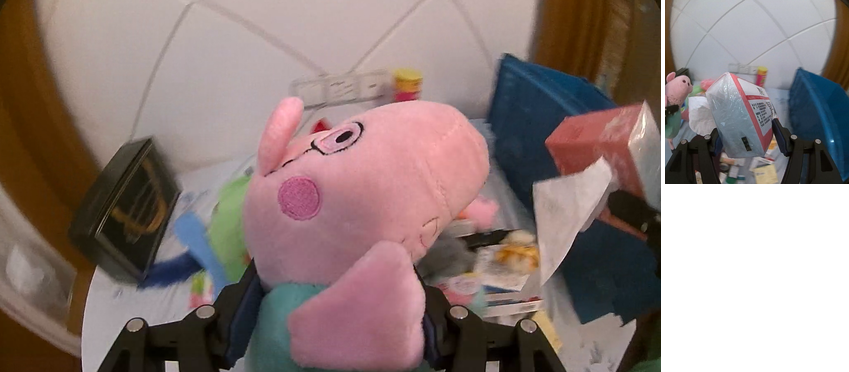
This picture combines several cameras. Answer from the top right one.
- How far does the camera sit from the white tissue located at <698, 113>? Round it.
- From the viewpoint of this photo, the white tissue located at <698, 113> is 0.10 meters away.
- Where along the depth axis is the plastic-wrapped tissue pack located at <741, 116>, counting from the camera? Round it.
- From where the picture was taken, the plastic-wrapped tissue pack located at <741, 116> is about 0.07 meters away.
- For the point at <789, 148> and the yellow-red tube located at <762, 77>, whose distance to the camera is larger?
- From the camera's viewpoint, the farther of the point at <789, 148> and the yellow-red tube located at <762, 77> is the yellow-red tube located at <762, 77>.
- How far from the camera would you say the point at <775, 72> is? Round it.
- The camera's distance to the point at <775, 72> comes out to 0.71 meters.
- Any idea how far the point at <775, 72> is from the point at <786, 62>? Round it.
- Between the point at <775, 72> and the point at <786, 62>, the distance is 0.12 meters.
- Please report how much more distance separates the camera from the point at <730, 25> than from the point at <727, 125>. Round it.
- Subtracting the depth of the point at <727, 125> from that of the point at <730, 25> gives 0.39 meters.
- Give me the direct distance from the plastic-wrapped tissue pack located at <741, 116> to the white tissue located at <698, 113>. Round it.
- From the plastic-wrapped tissue pack located at <741, 116> to the white tissue located at <698, 113> it is 0.07 meters.
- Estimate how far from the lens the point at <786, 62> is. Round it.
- From where the picture was taken, the point at <786, 62> is about 0.65 meters away.
